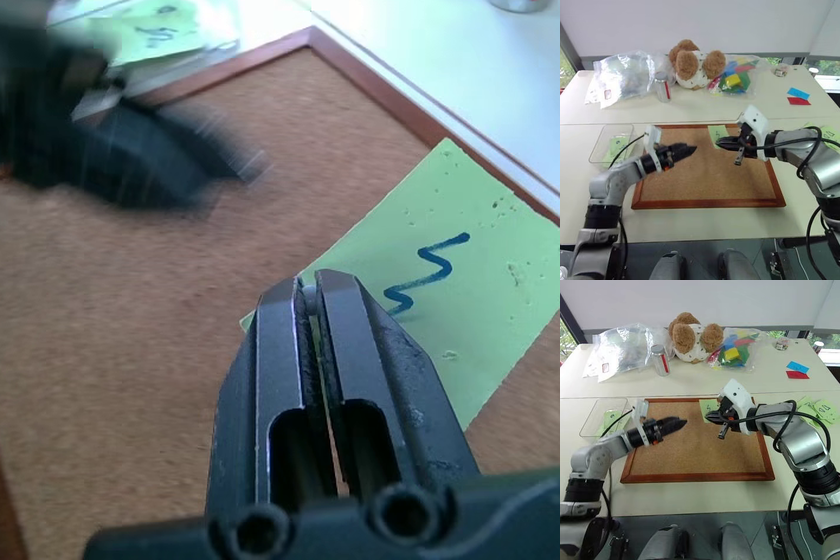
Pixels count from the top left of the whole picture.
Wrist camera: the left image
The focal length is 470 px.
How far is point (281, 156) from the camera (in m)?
0.276
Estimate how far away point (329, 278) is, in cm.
11.0
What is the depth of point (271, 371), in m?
0.071
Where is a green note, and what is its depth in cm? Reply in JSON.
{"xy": [464, 288], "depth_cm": 11.3}
